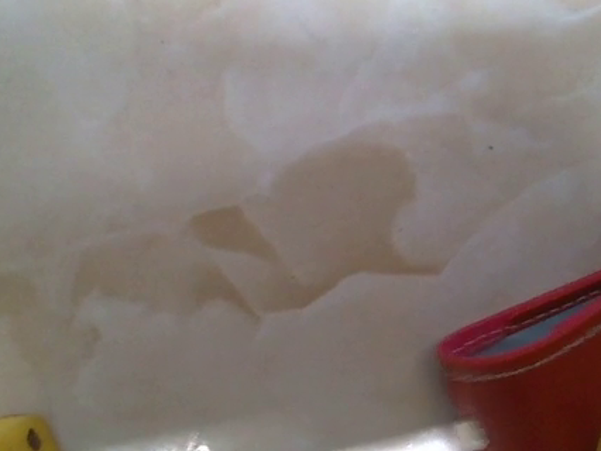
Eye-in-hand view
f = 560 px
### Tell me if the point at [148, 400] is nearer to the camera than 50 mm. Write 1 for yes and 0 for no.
0

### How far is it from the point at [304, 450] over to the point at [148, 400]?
About 30 mm apart.

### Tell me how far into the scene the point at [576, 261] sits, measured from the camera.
I'd say 108 mm.

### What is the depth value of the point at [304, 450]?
The depth is 103 mm.

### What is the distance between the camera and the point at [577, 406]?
That's 92 mm.

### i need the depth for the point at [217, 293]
Close to 96 mm.

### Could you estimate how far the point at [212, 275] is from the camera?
It's about 95 mm away.

